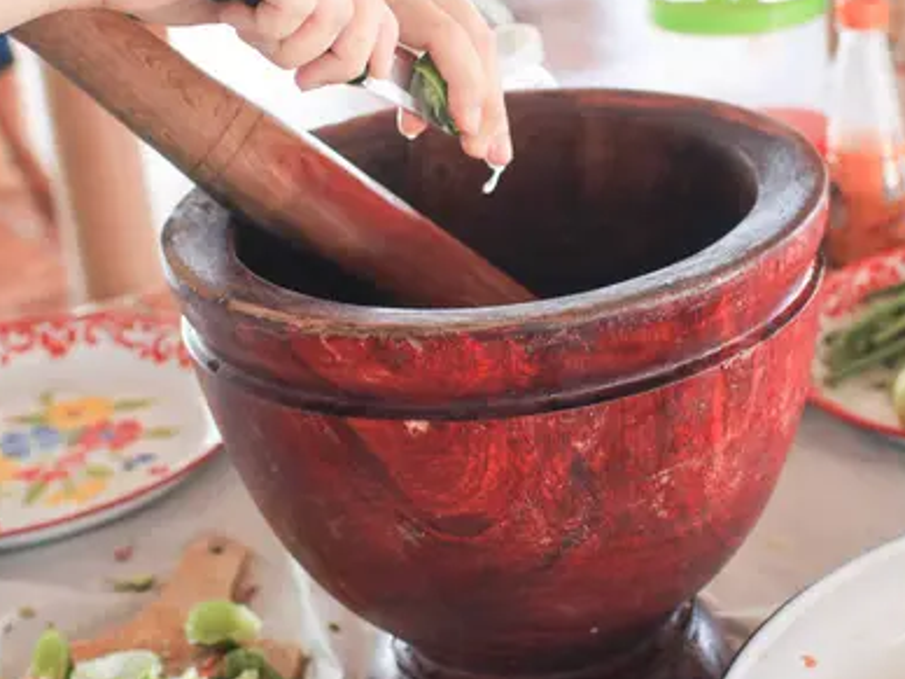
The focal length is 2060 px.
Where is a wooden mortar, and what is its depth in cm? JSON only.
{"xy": [532, 404], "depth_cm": 69.7}
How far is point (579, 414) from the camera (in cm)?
70.0
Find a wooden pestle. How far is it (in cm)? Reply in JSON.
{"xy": [267, 164], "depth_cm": 77.8}
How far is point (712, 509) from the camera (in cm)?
74.1
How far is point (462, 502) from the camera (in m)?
0.71
